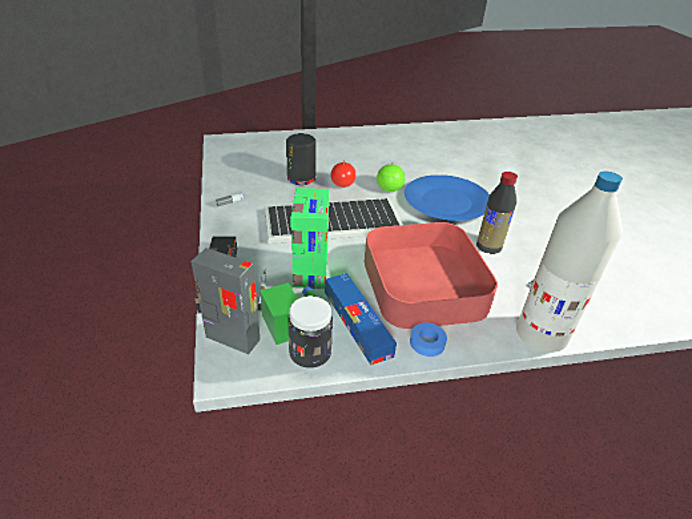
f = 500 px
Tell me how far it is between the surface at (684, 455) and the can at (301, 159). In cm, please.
145.3 cm.
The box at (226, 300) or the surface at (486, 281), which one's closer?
The box at (226, 300).
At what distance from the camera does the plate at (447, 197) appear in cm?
122.7 cm.
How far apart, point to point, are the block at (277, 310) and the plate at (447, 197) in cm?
59.7 cm.
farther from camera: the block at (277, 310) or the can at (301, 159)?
The can.
